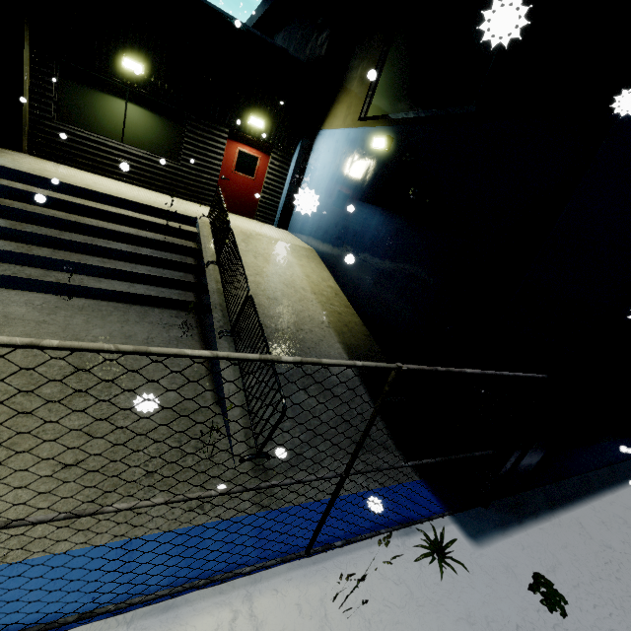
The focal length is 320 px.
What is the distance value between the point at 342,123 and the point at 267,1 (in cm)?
1081

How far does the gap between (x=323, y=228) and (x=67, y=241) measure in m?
6.23

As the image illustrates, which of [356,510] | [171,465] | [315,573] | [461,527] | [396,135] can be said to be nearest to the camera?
[315,573]

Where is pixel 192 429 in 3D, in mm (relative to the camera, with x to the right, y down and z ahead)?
(-1476, 1369, 3793)

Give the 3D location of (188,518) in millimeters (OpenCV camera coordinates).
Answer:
(-1148, 1836, 2859)

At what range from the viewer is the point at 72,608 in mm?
2096

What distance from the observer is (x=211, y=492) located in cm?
201

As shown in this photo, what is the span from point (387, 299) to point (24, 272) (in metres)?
6.64

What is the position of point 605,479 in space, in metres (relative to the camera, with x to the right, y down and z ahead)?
(5.54, 3.13, 6.02)

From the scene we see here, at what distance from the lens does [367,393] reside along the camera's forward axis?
5.45m

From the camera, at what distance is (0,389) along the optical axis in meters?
3.41

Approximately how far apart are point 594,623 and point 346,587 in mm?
2661

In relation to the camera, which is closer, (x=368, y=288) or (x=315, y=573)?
(x=315, y=573)

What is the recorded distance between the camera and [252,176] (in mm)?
10883

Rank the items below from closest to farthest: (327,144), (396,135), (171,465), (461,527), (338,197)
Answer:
1. (171,465)
2. (461,527)
3. (396,135)
4. (338,197)
5. (327,144)

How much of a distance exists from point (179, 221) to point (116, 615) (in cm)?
764

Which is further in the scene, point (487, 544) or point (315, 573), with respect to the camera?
point (487, 544)

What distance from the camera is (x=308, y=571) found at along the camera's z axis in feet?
9.14

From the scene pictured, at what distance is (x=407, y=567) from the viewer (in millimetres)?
3127

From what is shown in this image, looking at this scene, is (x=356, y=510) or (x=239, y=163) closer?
(x=356, y=510)

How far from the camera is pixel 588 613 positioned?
327 centimetres

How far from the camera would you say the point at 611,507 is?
526cm

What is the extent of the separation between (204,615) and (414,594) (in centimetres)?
188
